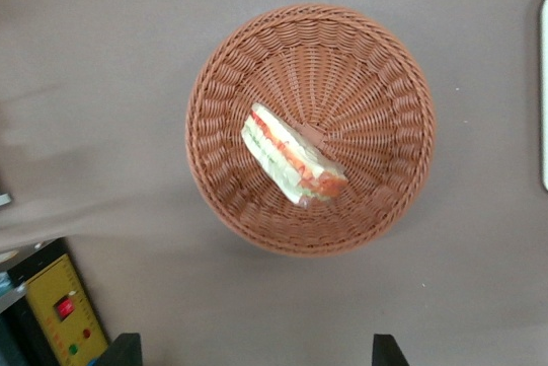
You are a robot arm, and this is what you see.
To bring the basket at (x=368, y=87) to the middle of the view, should the viewport pan left or right?
(A) left (B) right
(B) right
For a person standing where the camera is and facing the same way, which hand, left or right, is farther from the basket at (x=368, y=87)?
(A) left (B) right
(A) left
